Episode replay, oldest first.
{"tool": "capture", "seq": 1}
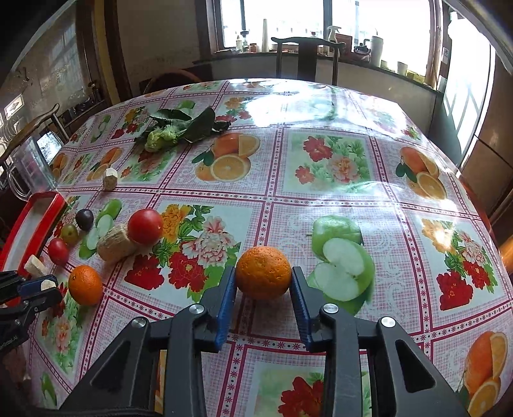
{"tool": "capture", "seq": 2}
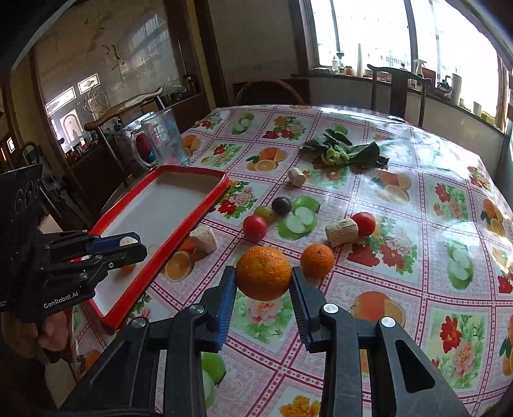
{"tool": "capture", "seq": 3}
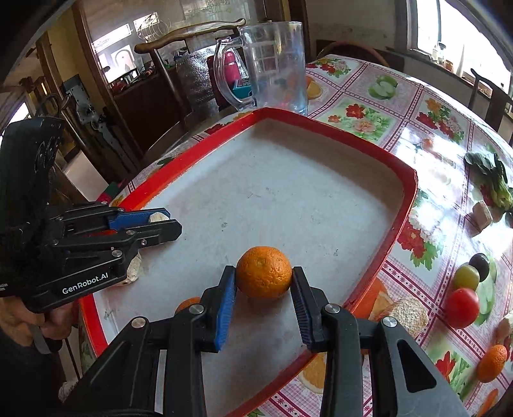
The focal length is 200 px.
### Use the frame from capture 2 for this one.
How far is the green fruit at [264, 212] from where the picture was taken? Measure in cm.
25.8 cm

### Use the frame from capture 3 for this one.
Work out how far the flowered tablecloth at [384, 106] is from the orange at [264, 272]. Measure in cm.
32.4 cm

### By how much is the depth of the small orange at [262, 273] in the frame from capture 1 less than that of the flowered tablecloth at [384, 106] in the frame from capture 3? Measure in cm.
13.4 cm

